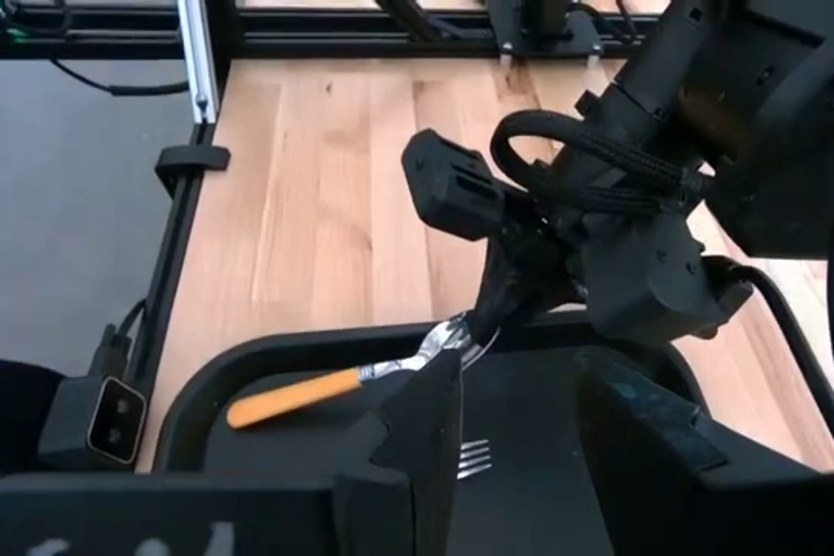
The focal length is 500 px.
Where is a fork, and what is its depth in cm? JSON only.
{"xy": [474, 450], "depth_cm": 33.6}
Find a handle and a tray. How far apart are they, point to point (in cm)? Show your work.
Handle: at (261, 406), depth: about 32.4 cm
Tray: at (527, 511), depth: about 31.7 cm
Difference across the image: about 18.4 cm
Depth difference = 32.4 - 31.7 = 0.7 cm
Total distance = sqrt(difference across the image^2 + depth difference^2) = sqrt(18.4^2 + 0.7^2) = 18.4 cm
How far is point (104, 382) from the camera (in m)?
0.290
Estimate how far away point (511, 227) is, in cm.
23.5
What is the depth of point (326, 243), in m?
0.424
